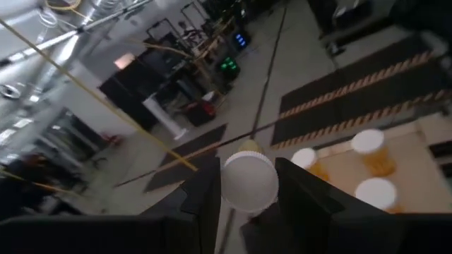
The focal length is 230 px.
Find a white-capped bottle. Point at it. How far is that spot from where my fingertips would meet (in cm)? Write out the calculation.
Where the fingertips would meet: pixel (249, 169), depth: about 11.0 cm
White-capped bottle: pixel (248, 181), depth: about 10.1 cm
Forward = object depth - fingertip depth = 10.1 - 11.0 = -0.9 cm
Right of the fingertips: about -0.1 cm
Down from the fingertips: about 0.4 cm
Distance = sqrt(forward^2 + right^2 + down^2) = sqrt((-0.9)^2 + (-0.1)^2 + 0.4^2) = 1.0 cm
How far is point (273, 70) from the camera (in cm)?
374.4
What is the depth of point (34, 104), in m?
4.780
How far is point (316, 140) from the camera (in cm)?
192.3
